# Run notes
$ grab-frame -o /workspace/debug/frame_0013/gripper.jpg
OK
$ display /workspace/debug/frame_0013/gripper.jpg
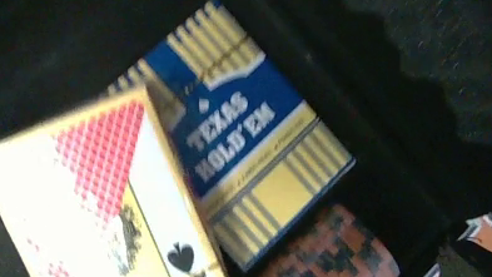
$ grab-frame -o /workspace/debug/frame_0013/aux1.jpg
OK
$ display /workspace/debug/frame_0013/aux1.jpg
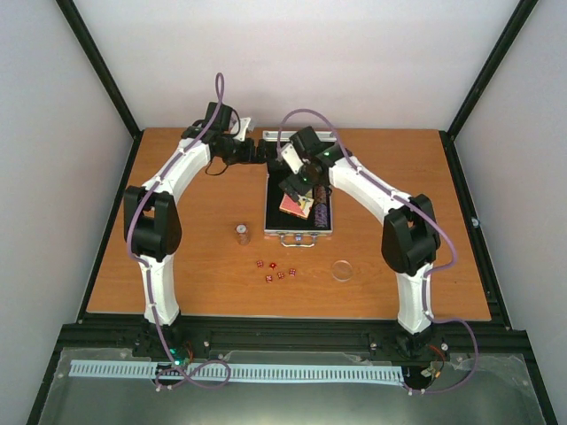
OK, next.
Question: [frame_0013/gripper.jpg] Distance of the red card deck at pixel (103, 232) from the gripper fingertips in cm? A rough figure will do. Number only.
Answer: 8

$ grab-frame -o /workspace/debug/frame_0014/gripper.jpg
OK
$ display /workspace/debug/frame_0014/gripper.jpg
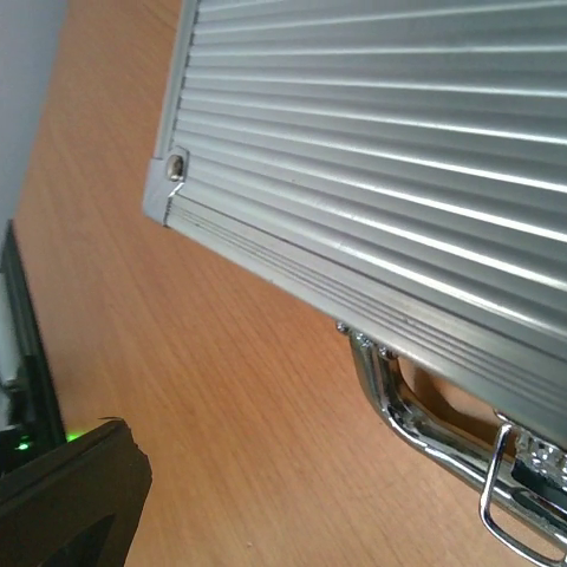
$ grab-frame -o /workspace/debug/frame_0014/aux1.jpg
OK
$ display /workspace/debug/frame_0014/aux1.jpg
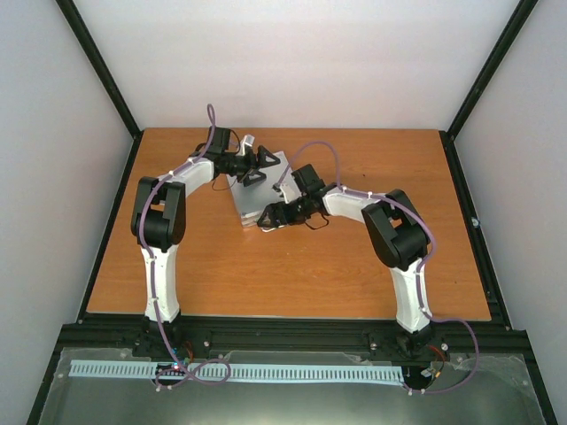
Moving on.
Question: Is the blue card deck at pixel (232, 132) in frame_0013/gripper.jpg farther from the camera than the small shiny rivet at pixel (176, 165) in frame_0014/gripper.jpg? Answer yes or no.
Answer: Yes.

